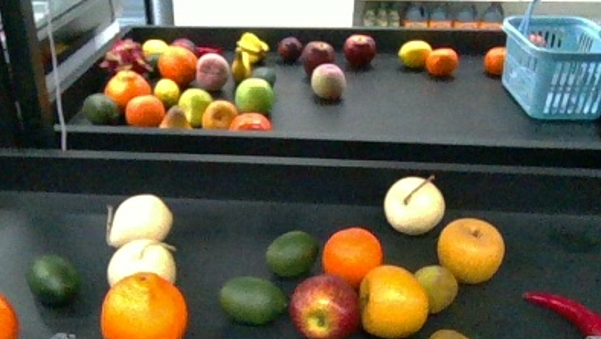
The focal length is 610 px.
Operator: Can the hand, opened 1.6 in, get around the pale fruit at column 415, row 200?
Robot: nope
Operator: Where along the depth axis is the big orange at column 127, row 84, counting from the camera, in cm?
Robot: about 130.4 cm
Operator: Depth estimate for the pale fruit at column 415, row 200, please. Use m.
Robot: about 0.888 m
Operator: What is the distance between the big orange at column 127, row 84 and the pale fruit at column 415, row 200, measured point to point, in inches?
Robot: about 28.2 in
